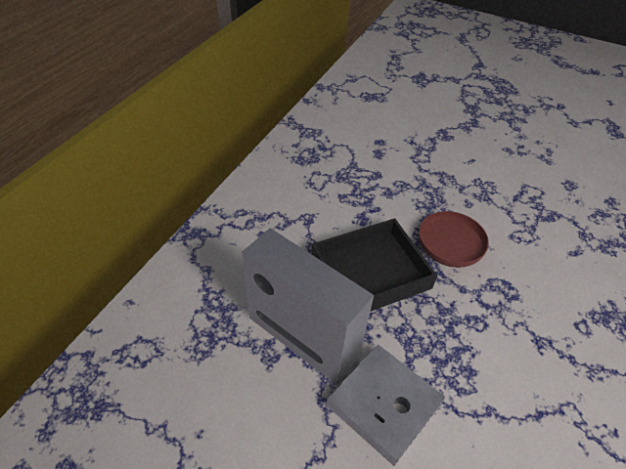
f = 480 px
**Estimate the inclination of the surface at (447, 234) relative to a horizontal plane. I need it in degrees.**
0

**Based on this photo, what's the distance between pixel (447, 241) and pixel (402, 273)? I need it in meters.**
0.12

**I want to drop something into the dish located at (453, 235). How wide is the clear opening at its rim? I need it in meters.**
0.12

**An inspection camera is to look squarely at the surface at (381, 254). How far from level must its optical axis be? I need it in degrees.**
90

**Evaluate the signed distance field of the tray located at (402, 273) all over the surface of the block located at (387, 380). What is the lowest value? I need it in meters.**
0.07

